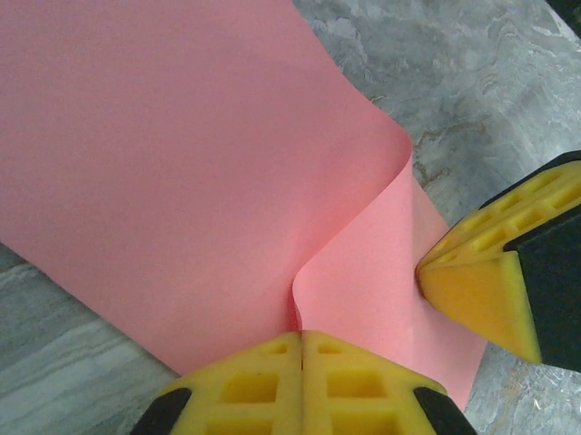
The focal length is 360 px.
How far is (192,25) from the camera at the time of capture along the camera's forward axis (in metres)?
0.091

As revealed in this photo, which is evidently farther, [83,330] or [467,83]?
[467,83]

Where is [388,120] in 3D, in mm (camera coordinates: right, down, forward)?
(33, -35, 127)

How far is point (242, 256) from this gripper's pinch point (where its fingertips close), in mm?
29

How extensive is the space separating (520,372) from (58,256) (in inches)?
7.68

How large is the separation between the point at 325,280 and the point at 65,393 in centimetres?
6.9

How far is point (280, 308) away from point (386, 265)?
42 mm

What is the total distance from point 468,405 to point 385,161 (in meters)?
0.106

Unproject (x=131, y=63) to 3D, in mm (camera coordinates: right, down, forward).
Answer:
(-38, -36, 82)

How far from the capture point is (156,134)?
0.276ft

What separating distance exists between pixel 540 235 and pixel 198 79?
0.097 metres

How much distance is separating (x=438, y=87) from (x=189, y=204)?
0.383 feet

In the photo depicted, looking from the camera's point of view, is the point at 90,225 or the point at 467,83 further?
the point at 467,83

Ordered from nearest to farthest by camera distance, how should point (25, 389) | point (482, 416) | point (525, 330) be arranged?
point (25, 389), point (525, 330), point (482, 416)

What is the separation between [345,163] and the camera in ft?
0.379

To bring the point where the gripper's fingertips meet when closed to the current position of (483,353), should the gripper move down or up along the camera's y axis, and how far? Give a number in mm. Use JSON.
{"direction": "down", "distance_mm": 24}

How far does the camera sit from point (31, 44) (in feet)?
0.235

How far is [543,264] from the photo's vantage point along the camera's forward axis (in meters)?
0.092

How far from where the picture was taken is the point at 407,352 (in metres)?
0.125

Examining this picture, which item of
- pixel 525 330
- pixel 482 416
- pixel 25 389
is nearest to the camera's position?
pixel 25 389

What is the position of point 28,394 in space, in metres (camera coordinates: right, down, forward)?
(-0.051, 0.034, 0.068)

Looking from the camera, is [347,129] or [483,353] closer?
[347,129]

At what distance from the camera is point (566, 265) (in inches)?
3.55

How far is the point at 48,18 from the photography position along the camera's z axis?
7.4cm

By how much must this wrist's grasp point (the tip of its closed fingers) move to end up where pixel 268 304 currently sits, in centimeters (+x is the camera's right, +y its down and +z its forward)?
(-0.9, -1.2, 0.4)

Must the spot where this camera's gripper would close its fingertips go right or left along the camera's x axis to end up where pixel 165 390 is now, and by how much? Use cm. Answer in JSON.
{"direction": "left", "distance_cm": 2.5}

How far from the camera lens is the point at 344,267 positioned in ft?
0.368
